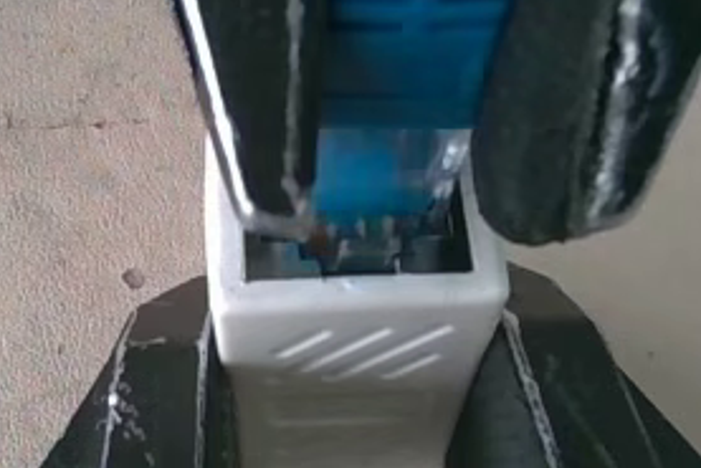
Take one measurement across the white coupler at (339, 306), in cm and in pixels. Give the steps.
Physical size: about 2.3 cm
Edges: (210, 310), (506, 303)
Size in pixels = sqrt((506 - 210)^2 + (310 - 303)^2) = 296 px
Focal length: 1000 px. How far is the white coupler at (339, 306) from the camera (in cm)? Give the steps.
Depth = focal length * physical size / size in pixels = 1000 * 2.3 / 296 = 7.8 cm
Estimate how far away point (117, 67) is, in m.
0.12
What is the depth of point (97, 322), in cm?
10.3
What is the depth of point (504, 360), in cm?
7.9
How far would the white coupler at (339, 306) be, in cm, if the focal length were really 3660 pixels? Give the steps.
Depth = focal length * physical size / size in pixels = 3660 * 2.3 / 296 = 28.4 cm
